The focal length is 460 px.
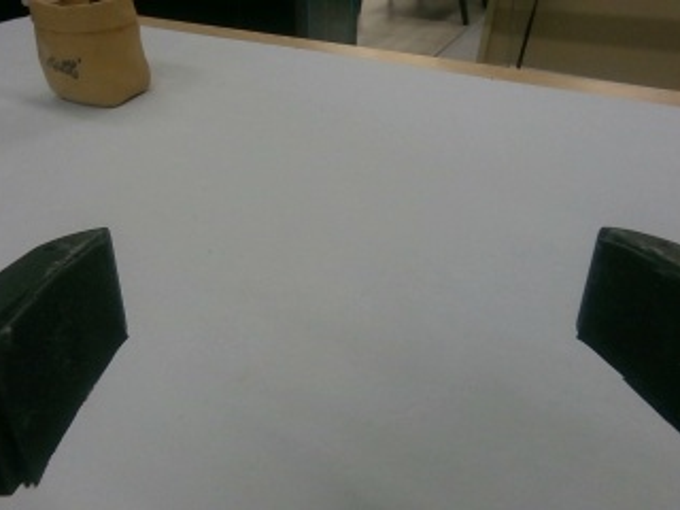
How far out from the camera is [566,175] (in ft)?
0.958

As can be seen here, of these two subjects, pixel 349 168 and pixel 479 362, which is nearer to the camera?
pixel 479 362

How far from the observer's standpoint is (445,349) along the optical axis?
0.188 m

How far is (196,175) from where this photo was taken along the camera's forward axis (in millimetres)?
292

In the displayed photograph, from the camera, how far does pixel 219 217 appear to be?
0.840 feet

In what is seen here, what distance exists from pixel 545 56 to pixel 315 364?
1.553 m

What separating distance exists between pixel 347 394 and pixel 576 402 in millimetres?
82

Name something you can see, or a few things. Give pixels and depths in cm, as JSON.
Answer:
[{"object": "cup", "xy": [90, 58], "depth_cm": 34.3}]

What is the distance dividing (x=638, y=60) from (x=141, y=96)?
57.67 inches

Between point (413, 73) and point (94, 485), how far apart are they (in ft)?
1.327

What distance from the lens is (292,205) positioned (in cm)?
26.6

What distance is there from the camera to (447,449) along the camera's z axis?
0.156 meters

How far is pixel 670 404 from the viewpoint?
0.074m

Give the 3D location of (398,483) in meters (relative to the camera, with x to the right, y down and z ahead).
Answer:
(0.018, 0.072, 0.147)

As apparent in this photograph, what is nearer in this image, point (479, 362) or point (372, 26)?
point (479, 362)

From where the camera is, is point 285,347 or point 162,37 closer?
point 285,347

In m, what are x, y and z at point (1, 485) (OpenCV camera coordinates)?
(-0.045, 0.030, 0.058)

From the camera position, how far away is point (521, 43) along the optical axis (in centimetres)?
142.0
